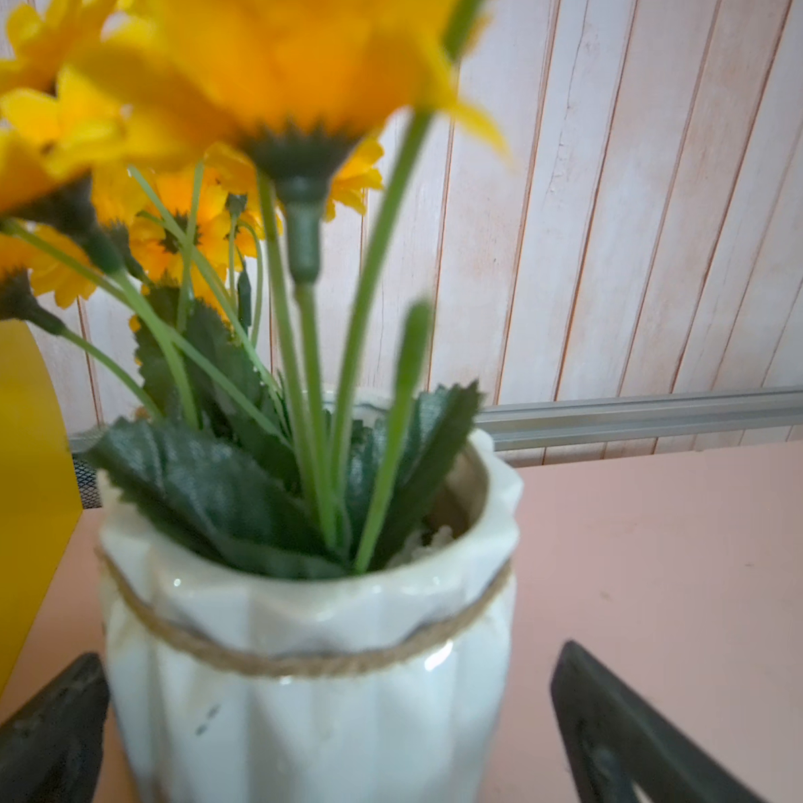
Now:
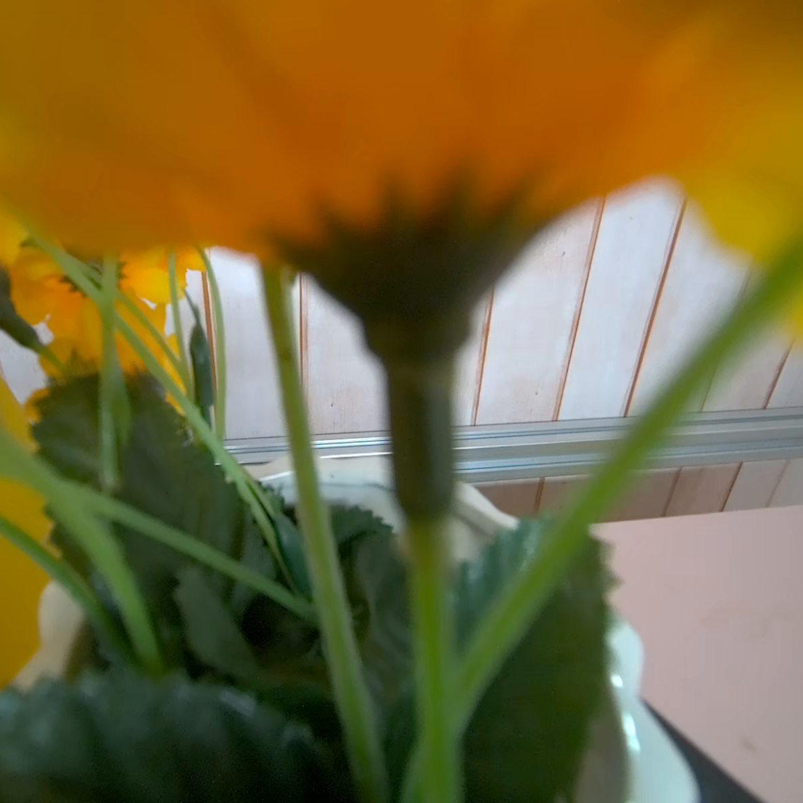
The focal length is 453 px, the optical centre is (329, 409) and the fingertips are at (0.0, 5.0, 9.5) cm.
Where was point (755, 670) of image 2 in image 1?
[622, 552]
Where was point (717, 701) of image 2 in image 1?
[591, 570]
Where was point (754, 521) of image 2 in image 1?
[644, 465]
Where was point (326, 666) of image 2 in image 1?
[296, 466]
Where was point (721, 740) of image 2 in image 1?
[587, 592]
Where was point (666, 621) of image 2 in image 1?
[565, 525]
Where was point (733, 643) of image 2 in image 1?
[610, 537]
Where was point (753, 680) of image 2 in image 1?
[619, 558]
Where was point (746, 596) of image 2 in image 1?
[627, 509]
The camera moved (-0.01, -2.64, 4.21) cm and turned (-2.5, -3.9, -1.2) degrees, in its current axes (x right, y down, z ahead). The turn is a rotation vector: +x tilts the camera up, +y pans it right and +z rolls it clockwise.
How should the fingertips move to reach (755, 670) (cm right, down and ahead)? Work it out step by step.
Same point in image 1: (622, 552)
Lens distortion: small
Corrected for the turn = (622, 552) rotated by (2.5, 3.9, 1.2) degrees = (660, 543)
Parallax in y = 543 - 670 = -127 px
Pixels from centre = 543 - 409 = 134 px
Depth = (focal length × move down - pixels from centre × move ahead) / parallax = (453 × (-2.64) - 134 × 4.21) / (-127) = (-1195.92 - 564.14) / (-127) = -1760.06 / (-127) = 13.9 cm
Right of the camera ≈ 13.1 cm
Down from the camera ≈ 7.5 cm
From the fingertips = (right, down, depth) - fingertips = (13.1, 7.5, 13.9) - (0.0, 5.0, 9.5) = (13.1, 2.5, 4.4) cm
Between the fingers? no
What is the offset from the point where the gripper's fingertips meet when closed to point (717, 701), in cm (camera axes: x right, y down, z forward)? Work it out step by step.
Same point in image 1: (591, 570)
Lens distortion: small
Corrected for the turn = (591, 570) rotated by (2.5, 3.9, 1.2) degrees = (626, 560)
Parallax in y = 560 - 701 = -141 px
Pixels from centre = 560 - 409 = 151 px
Depth = (focal length × move down - pixels from centre × move ahead) / parallax = (453 × (-2.64) - 151 × 4.21) / (-141) = (-1195.92 - 635.71) / (-141) = -1831.63 / (-141) = 13.0 cm
Right of the camera ≈ 11.2 cm
Down from the camera ≈ 7.9 cm
From the fingertips = (right, down, depth) - fingertips = (11.2, 7.9, 13.0) - (0.0, 5.0, 9.5) = (11.2, 2.9, 3.5) cm
Between the fingers? no
